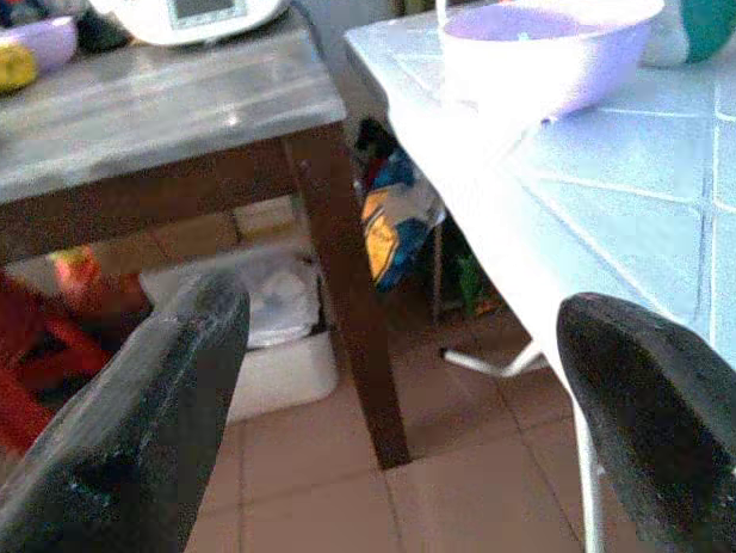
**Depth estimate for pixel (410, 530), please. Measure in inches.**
33.3 in.

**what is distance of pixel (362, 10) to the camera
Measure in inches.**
40.8 in.

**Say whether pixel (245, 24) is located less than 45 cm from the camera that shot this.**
No.

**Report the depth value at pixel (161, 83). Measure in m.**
0.639 m.

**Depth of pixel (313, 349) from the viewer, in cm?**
97.3 cm.

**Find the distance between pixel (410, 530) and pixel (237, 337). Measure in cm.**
87.3 cm.

